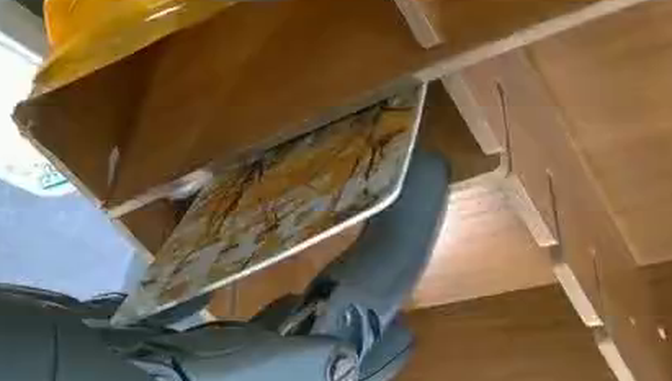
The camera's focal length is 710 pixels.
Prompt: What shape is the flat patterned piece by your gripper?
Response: It looks like a flat rectangle with rounded corners, seen at an angle.

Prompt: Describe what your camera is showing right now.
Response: A grey gripper is at a wooden structure with slotted panels, with a flat patterned card or panel by its fingers and something yellow at the top left.

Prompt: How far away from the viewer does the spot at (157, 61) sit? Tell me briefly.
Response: It's roughly 0.189 m from the lens.

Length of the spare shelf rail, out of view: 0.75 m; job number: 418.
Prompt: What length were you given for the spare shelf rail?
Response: The spare shelf rail is given as 0.75 m long.

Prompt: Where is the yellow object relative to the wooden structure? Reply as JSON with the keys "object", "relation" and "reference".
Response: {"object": "yellow object", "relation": "next to", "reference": "wooden structure"}

